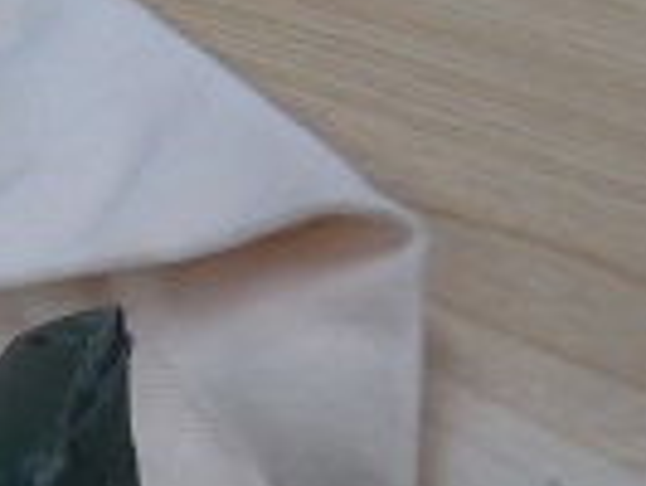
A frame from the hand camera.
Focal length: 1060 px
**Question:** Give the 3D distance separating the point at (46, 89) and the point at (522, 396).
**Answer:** 8.8 cm

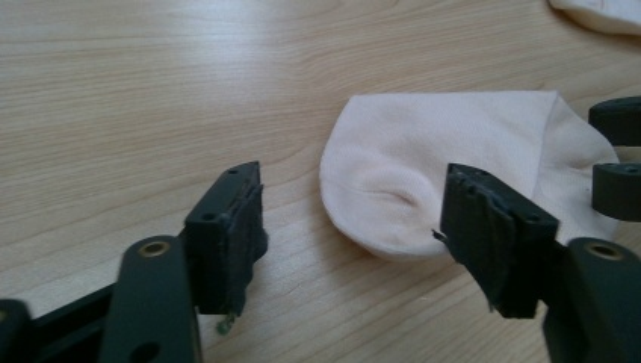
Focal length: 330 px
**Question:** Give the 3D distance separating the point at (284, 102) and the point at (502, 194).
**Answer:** 10.0 cm

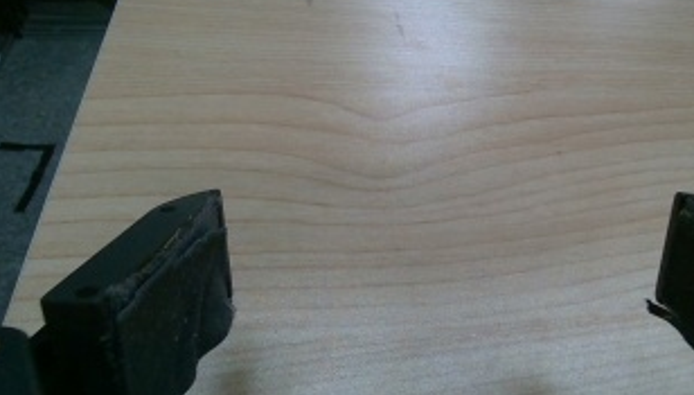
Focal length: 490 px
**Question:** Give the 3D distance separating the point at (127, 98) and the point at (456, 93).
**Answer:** 10.7 cm

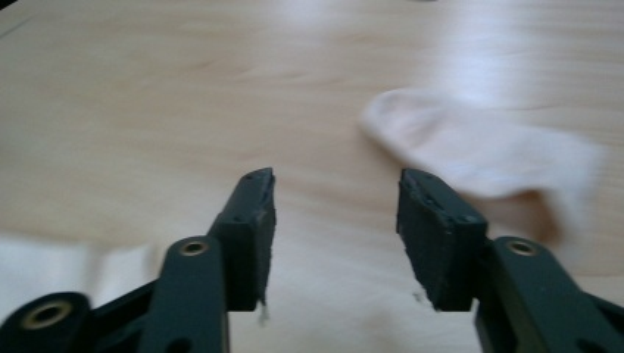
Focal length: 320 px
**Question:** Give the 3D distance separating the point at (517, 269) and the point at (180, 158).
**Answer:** 21.6 cm

